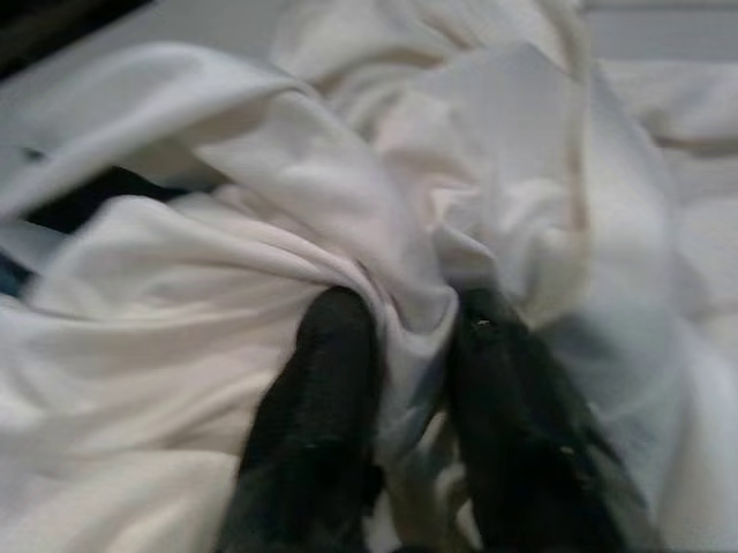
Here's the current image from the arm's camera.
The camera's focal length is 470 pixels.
The spot at x=390, y=209 appears at a camera distance of 0.085m.
The segment joining the spot at x=390, y=209 and the spot at x=386, y=229 has a length of 0.004m.
The direct distance between the spot at x=318, y=232 and the spot at x=123, y=434 works out to 0.057m.
